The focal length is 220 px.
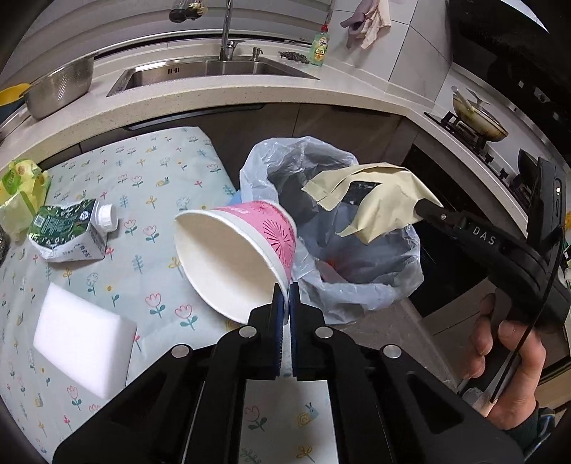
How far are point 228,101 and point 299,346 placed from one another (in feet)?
1.434

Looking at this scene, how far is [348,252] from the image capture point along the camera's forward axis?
0.417m

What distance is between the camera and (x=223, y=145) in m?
0.459

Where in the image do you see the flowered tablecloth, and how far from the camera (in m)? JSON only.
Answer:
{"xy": [150, 186], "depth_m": 0.237}

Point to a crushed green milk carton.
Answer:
[71, 228]

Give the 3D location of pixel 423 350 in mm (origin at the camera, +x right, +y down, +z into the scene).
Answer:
(713, 616, 853)

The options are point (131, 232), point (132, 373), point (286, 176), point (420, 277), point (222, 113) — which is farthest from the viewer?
point (222, 113)

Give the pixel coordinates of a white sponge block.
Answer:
(84, 339)

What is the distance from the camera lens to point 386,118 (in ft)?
2.195

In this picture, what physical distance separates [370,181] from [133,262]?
0.236 metres

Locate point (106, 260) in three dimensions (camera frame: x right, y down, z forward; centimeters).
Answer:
(-18.1, 2.9, 16.5)

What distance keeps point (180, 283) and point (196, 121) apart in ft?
1.118

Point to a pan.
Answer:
(478,118)

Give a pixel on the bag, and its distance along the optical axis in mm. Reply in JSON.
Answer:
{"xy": [357, 286], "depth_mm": 200}

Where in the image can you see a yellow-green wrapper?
(21, 193)

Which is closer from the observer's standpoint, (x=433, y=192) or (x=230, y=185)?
(x=230, y=185)

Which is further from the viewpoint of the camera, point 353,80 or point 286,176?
point 353,80

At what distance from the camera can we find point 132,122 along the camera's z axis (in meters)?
0.287

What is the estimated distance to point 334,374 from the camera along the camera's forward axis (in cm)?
5.5

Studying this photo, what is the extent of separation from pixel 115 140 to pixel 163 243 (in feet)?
0.938

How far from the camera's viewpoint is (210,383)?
0.050 m

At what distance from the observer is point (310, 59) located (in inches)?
30.30

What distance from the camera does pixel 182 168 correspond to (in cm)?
26.8
